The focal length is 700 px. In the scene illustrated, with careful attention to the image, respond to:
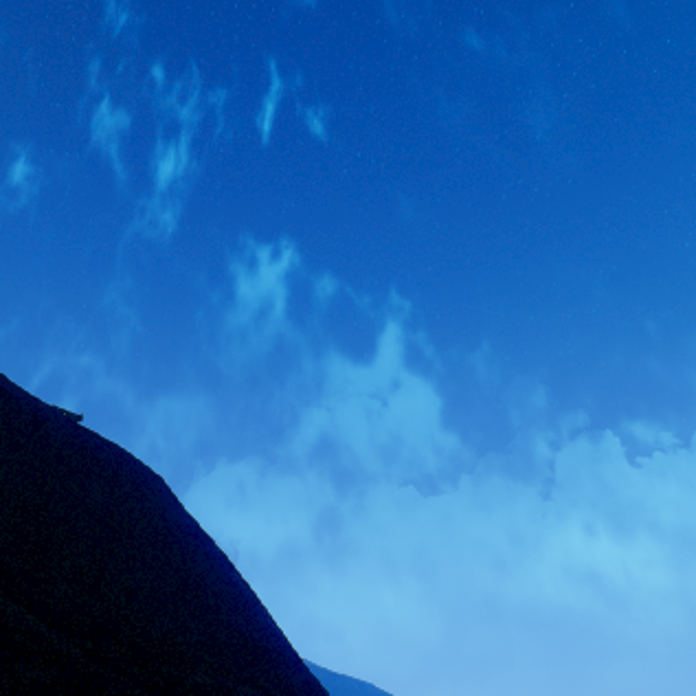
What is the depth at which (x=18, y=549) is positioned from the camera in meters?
15.6

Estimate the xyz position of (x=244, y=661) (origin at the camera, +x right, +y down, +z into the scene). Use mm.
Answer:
(-2501, 7047, 17204)

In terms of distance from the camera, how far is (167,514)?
1976cm

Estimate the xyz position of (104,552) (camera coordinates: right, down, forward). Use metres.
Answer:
(-5.99, 4.92, 17.30)

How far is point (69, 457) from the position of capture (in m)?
19.0

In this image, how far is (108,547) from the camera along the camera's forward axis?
17478 mm

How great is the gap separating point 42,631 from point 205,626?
645cm

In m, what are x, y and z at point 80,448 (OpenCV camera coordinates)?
(-7.61, 2.85, 19.57)

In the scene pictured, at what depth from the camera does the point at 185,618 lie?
17330mm

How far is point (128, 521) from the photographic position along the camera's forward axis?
60.6 feet

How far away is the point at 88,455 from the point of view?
19563 millimetres

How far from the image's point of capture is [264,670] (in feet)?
56.6

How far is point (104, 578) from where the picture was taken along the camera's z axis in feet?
54.8
